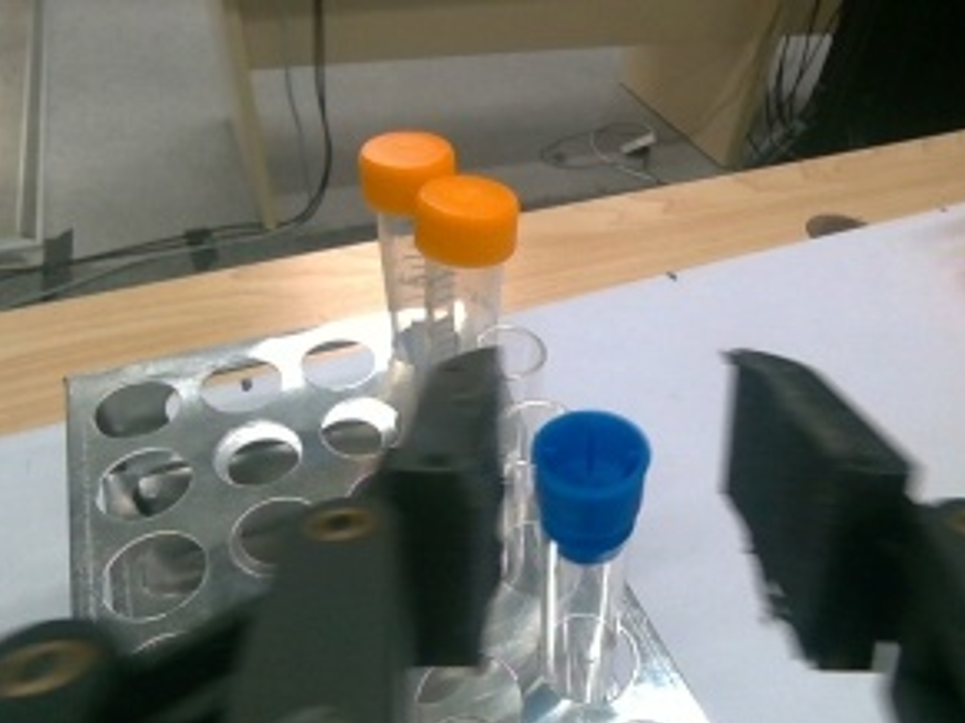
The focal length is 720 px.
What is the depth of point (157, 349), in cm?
31.2
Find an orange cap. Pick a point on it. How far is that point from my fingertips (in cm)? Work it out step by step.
Where the fingertips would meet: at (607, 410), depth ≈ 11.2 cm
Orange cap: at (406, 157), depth ≈ 15.4 cm
Ahead = object depth - fingertip depth = 15.4 - 11.2 = 4.2 cm
Right of the fingertips ≈ -3.9 cm
Down from the fingertips ≈ -5.3 cm
Total distance = √(ahead² + right² + down²) = √(4.2² + (-3.9)² + (-5.3)²) = 7.8 cm
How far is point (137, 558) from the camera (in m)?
0.141
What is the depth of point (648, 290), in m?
0.341
